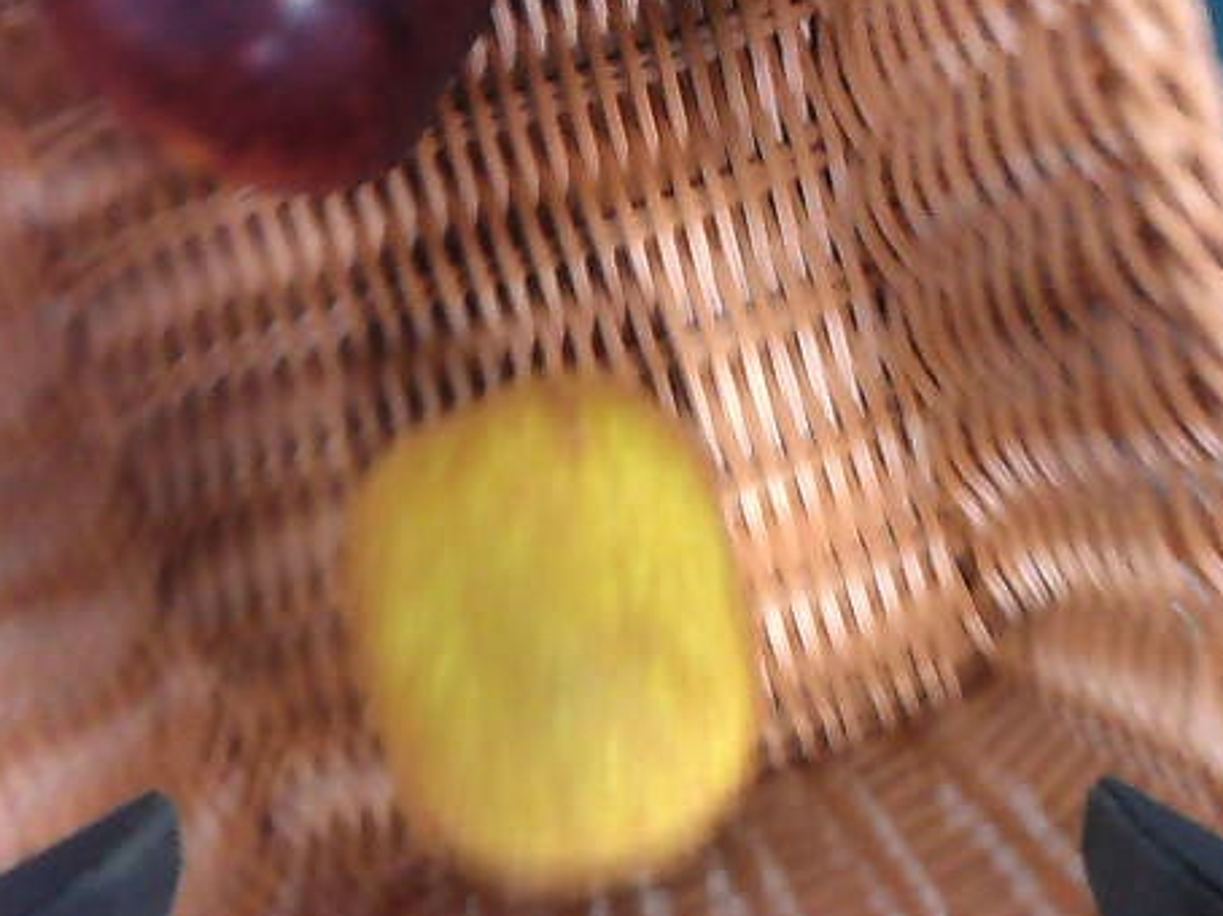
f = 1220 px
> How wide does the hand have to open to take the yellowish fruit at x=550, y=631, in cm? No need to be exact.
6 centimetres.
